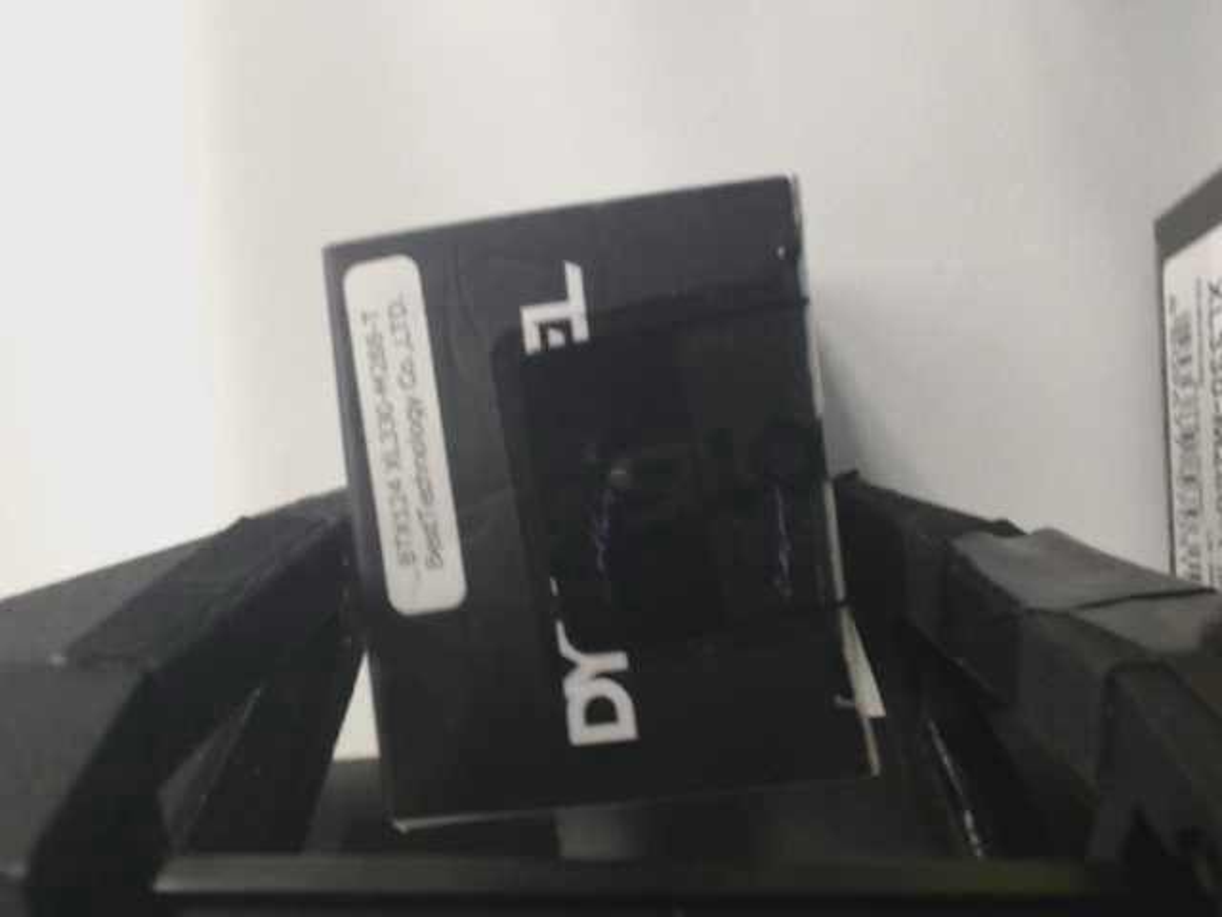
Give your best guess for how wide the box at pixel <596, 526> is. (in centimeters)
4.9 cm
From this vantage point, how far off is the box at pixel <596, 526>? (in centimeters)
12.6 cm
